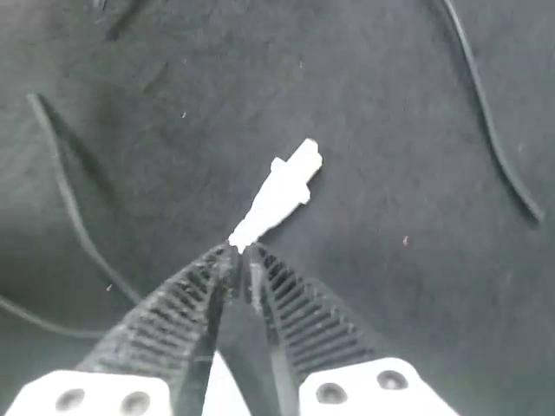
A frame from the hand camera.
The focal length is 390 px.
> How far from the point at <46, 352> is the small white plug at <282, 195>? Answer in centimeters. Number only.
12.4
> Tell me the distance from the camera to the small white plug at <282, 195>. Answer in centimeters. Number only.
16.7
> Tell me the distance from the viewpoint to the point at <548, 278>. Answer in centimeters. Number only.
17.6
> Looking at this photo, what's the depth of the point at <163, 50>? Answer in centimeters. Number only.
17.0
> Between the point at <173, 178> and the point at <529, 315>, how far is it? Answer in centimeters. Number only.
16.9
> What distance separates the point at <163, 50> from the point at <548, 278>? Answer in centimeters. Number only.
19.7
